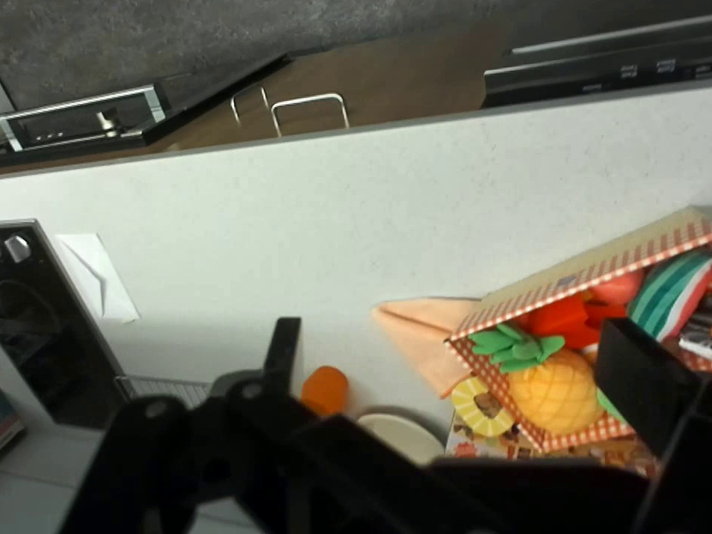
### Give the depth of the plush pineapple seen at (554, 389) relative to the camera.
55.8 cm.

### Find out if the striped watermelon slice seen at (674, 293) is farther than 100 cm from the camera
No.

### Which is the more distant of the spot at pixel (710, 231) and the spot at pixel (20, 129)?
The spot at pixel (20, 129).

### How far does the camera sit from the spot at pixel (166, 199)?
73.7 cm.

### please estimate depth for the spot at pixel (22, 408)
124.2 cm.

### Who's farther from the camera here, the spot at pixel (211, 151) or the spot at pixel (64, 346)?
The spot at pixel (64, 346).

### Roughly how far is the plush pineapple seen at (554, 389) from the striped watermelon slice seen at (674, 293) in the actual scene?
14.3 cm.

